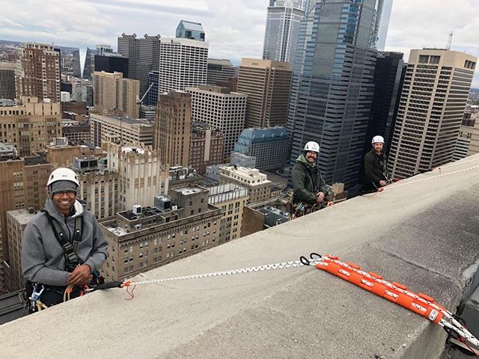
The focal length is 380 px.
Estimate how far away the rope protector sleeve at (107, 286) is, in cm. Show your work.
Edges: (93, 287), (123, 284)
True size: about 21.6 cm
Size in the image = sqrt((123 - 93)^2 + (287 - 284)^2) = 30 px
Depth = focal length * true size / size in the image = 380 * 21.6 / 30 = 273.6 cm
